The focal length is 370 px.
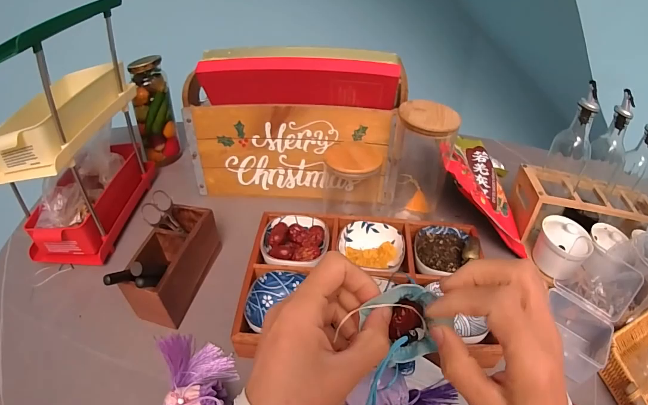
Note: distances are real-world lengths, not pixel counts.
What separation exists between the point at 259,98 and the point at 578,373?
2.015ft

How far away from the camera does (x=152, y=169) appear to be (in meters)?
0.717

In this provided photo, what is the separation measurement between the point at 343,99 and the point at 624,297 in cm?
51.3

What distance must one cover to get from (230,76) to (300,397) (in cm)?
43.8

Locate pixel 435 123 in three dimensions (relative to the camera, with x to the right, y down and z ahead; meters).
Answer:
(0.140, -0.105, 0.451)

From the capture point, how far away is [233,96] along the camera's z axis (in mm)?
537

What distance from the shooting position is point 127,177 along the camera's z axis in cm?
65.1

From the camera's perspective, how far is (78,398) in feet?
1.168

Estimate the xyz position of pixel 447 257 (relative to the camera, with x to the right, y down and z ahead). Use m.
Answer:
(0.172, 0.073, 0.487)

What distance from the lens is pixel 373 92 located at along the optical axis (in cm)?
50.4

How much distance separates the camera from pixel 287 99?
53.7cm

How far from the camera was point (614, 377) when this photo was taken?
1.094ft

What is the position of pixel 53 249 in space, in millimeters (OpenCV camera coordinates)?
(-510, 59, 548)

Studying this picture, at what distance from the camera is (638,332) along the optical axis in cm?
39.5

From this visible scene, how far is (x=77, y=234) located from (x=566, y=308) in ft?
2.550

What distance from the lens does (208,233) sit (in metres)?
0.507

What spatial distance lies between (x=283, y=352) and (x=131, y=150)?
62.5 centimetres
